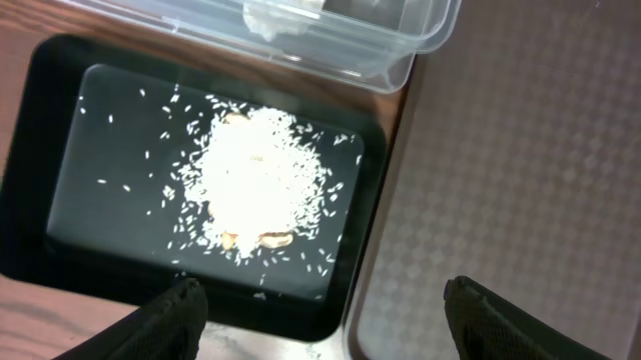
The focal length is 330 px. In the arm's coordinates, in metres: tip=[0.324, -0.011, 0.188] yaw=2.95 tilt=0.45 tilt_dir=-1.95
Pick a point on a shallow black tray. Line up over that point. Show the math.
Shallow black tray: pixel (43, 261)
Where the gripper would land: (301, 215)
Error right in the image ≈ -0.214 m
Error up in the image ≈ -0.037 m
Image right, in the arm's axes = (cos(yaw), sin(yaw)) = (cos(2.95), sin(2.95)) = (-0.982, 0.190)
Image up, in the arm's axes = (-sin(yaw), cos(yaw)) = (-0.190, -0.982)
Move = error right × image right + error up × image up = -0.214 × (-0.982, 0.190) + (-0.037) × (-0.190, -0.982) = (0.217, -0.004) m
Goal = tip + move = (0.324, -0.011) + (0.217, -0.004) = (0.541, -0.015) m
Length of the move = √(0.217² + (-0.004)²) = 0.217 m
Lined up before moving (within 0.02 m)? 0.217 ≥ 0.02, so no
